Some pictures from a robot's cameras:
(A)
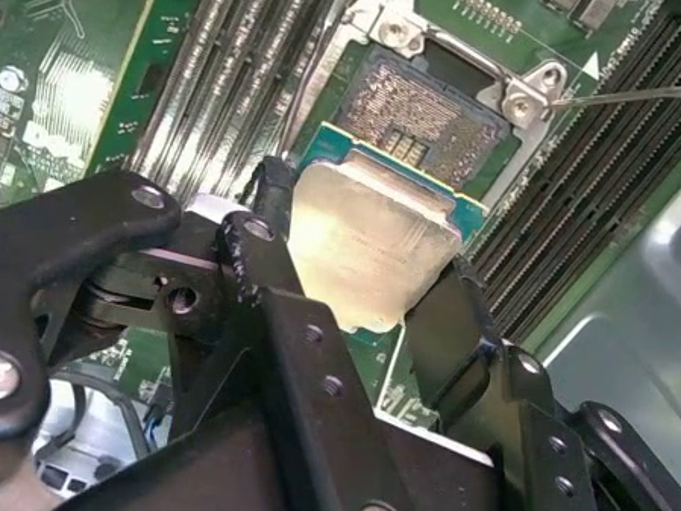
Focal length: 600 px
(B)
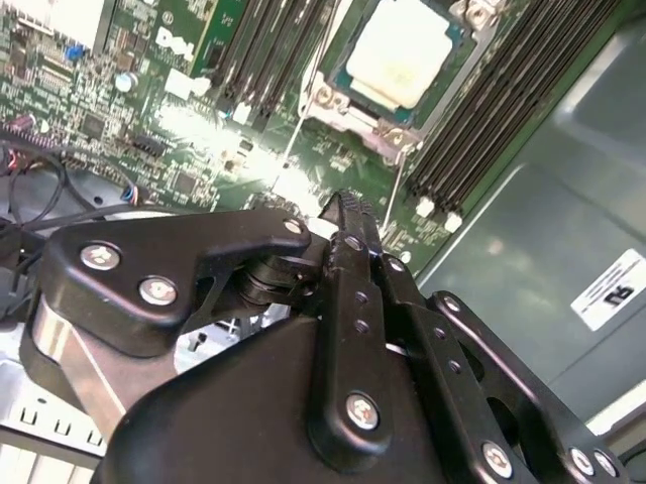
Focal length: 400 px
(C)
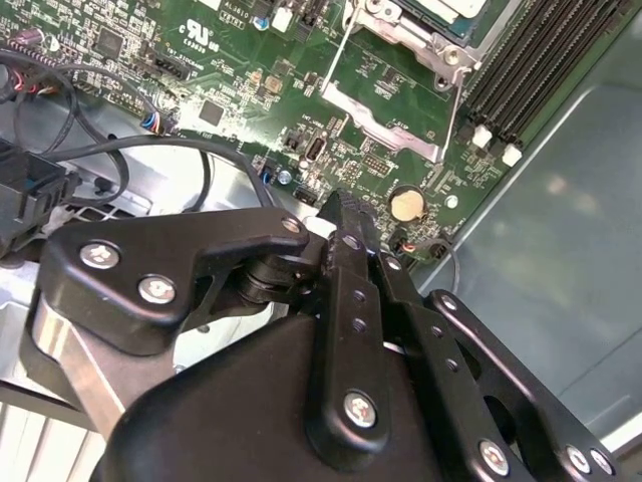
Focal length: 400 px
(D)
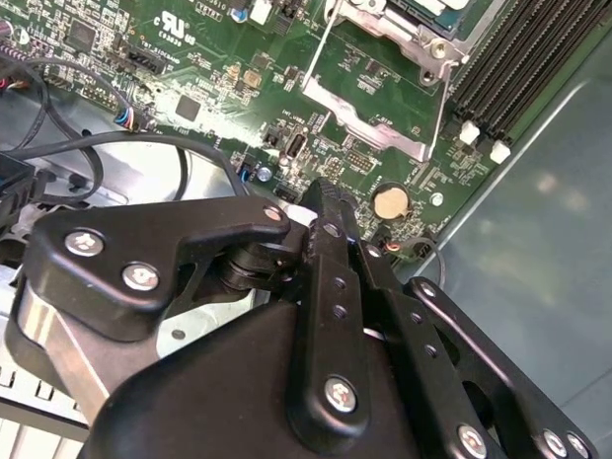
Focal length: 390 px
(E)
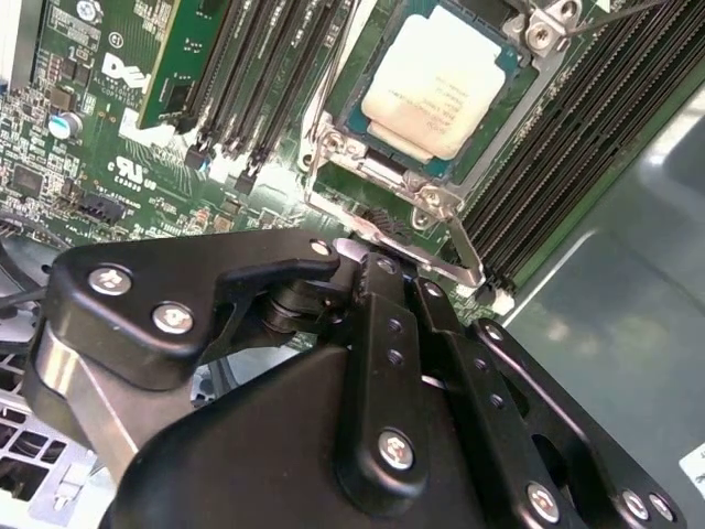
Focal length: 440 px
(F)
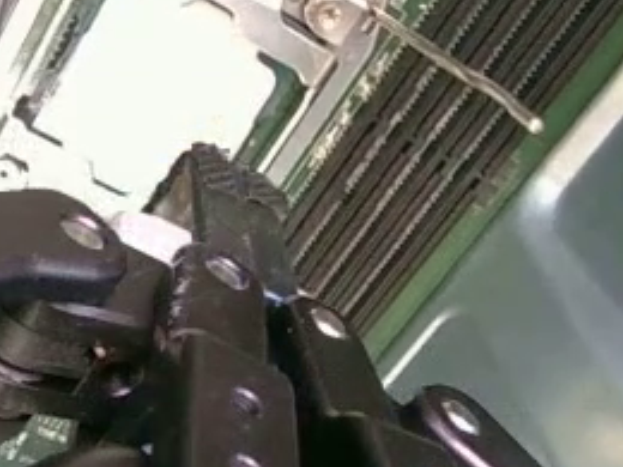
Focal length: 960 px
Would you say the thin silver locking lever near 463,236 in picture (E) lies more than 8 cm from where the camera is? Yes
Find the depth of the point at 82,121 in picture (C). Roughly 21.4 cm
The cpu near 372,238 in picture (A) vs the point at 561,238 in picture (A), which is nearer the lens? The cpu near 372,238 in picture (A)
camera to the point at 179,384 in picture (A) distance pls Roughly 10.2 cm
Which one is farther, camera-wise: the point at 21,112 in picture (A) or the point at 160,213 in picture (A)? The point at 21,112 in picture (A)
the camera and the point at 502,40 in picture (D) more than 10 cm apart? Yes
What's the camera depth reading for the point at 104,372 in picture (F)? Roughly 11.1 cm
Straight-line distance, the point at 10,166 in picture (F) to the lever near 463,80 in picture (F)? Roughly 10.7 cm
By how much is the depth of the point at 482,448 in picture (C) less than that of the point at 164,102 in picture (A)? 12.3 cm
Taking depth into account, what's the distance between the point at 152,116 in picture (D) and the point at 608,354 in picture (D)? Roughly 22.0 cm
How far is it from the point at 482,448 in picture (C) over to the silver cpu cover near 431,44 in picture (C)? Roughly 18.4 cm
